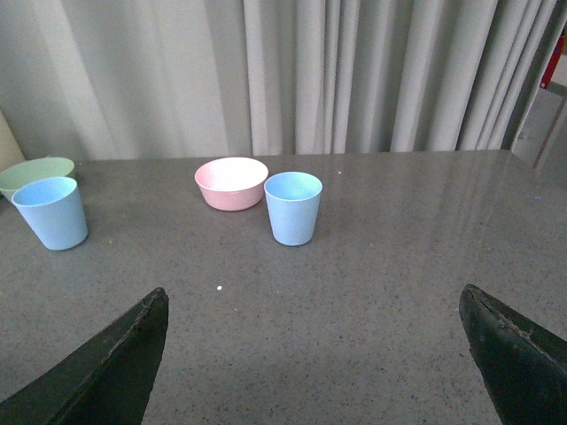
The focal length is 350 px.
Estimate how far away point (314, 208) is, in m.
0.459
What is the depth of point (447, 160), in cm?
72.8
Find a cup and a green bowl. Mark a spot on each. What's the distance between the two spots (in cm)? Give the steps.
Cup: pixel (292, 190), depth ≈ 50.5 cm
Green bowl: pixel (14, 177), depth ≈ 60.7 cm
Offset across the image ≈ 48.1 cm
Depth offset = 60.7 − 50.5 = 10.2 cm
Total distance = √(offset across the image² + depth offset²) = √(48.1² + 10.2²) = 49.2 cm
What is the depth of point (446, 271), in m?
0.447
